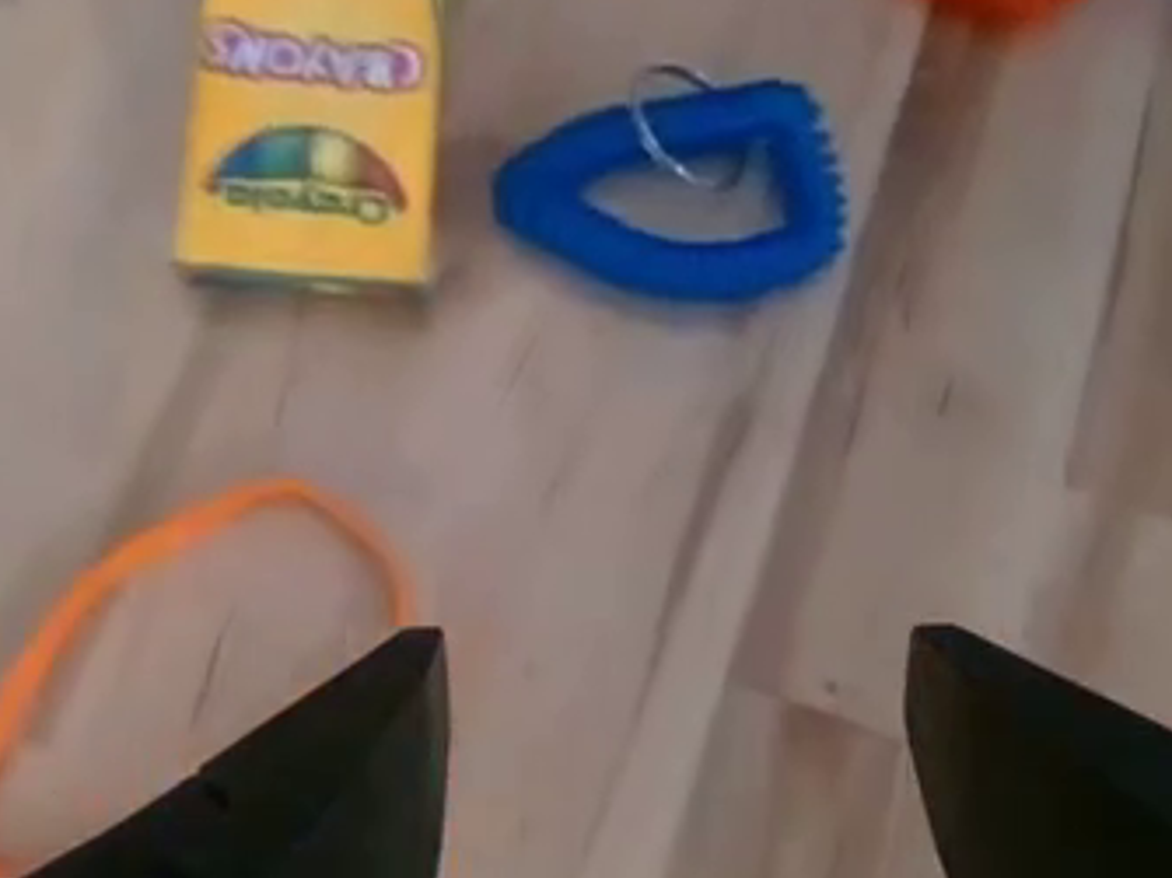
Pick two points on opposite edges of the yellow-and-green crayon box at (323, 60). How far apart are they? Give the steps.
Actual size ≈ 3.6 cm
Edges: (200, 52), (437, 68)
Apparent size = sqrt((437 - 200)^2 + (68 - 52)^2) = 238 px
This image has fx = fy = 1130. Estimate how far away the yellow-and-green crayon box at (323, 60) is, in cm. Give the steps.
Distance from the camera = focal length * actual size / apparent size = 1130 * 3.6 / 238 = 17.1 cm
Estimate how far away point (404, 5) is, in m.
0.177
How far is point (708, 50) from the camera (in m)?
0.202
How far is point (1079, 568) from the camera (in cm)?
18.4
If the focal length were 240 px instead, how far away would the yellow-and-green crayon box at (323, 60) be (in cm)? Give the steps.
Distance from the camera = focal length * actual size / apparent size = 240 * 3.6 / 238 = 3.6 cm
